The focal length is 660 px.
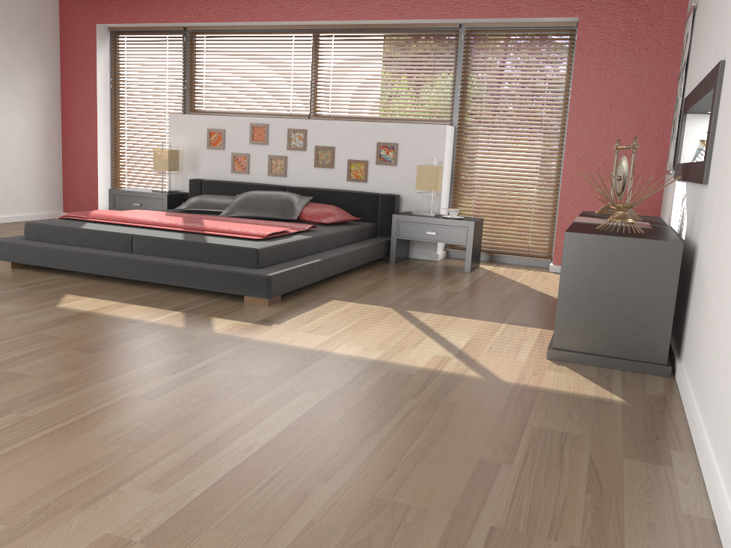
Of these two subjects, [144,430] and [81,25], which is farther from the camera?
[81,25]

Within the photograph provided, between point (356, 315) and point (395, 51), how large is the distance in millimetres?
3294

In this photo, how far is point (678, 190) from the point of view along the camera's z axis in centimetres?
410

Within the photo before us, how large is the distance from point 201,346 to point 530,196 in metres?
3.74

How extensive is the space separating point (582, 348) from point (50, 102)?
643cm

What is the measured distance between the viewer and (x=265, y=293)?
12.5ft

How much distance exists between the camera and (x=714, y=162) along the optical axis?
8.80 feet

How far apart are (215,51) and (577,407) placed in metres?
5.57

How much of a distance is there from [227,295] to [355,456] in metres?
2.27

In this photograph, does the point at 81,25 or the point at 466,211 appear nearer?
the point at 466,211

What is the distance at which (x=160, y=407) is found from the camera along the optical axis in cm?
230

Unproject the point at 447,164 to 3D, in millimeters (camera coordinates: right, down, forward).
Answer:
(730, -985, 5930)

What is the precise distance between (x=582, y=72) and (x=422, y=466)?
4404 mm

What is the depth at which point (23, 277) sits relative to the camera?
4255mm

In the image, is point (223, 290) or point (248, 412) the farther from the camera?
point (223, 290)

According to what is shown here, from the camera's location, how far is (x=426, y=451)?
2073 mm

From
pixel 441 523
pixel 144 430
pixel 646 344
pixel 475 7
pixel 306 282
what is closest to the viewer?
pixel 441 523

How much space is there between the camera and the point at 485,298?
175 inches

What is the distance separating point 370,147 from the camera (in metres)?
6.04

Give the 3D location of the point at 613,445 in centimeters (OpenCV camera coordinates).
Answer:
(82, 57, 220)

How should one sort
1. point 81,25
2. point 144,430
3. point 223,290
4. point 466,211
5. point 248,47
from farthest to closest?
point 81,25, point 248,47, point 466,211, point 223,290, point 144,430

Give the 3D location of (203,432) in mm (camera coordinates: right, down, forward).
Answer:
(-514, 505, 2117)

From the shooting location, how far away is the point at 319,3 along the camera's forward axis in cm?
612
